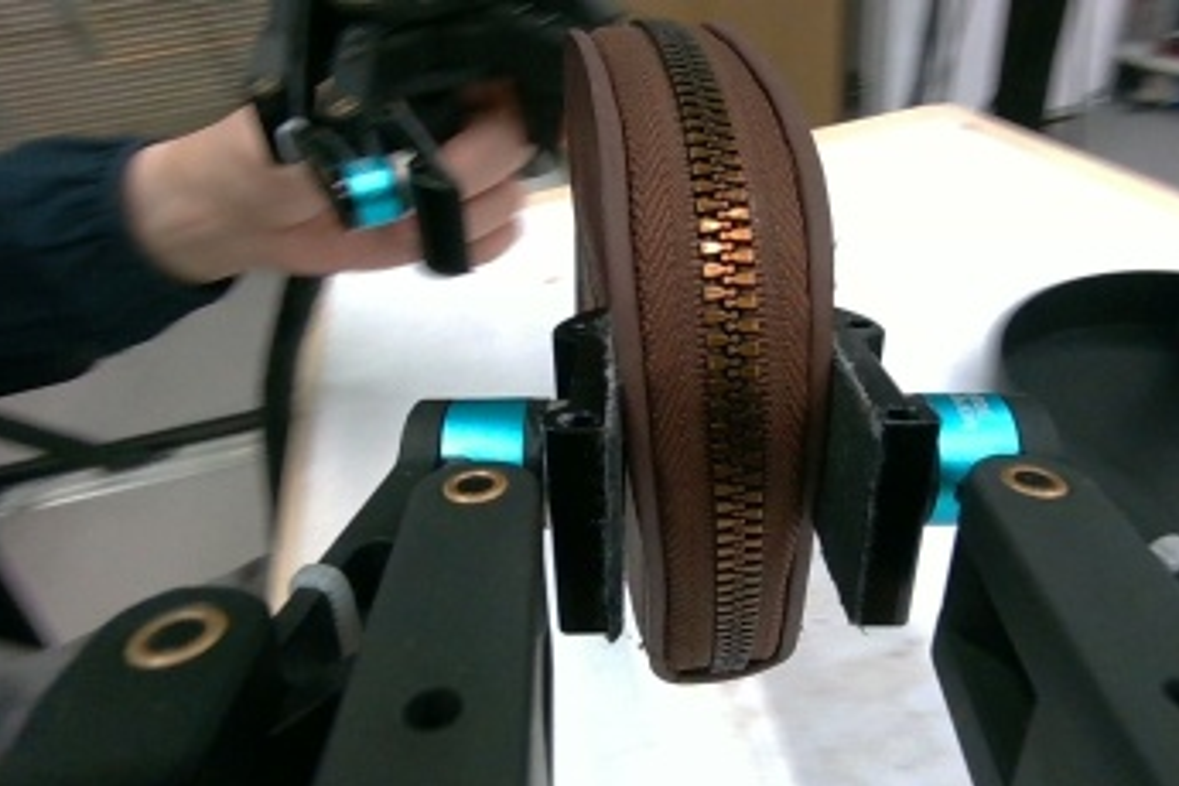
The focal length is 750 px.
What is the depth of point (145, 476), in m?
1.477
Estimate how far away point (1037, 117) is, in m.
1.212
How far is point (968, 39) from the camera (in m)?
1.193
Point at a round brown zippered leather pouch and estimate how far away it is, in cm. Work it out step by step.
Location: (698, 196)
Endpoints: (617, 355), (828, 340)
Size in the image = √((828 − 617)² + (355 − 340)²) = 212 px
Real size ≈ 2.7 cm
Depth = focal length × real size ÷ size in the image = 750 × 2.7 ÷ 212 = 9.6 cm
